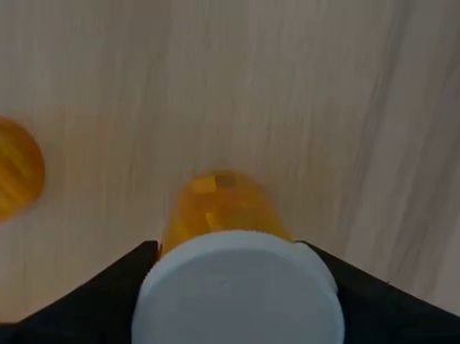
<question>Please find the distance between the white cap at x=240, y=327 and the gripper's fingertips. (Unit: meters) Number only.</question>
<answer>0.040</answer>
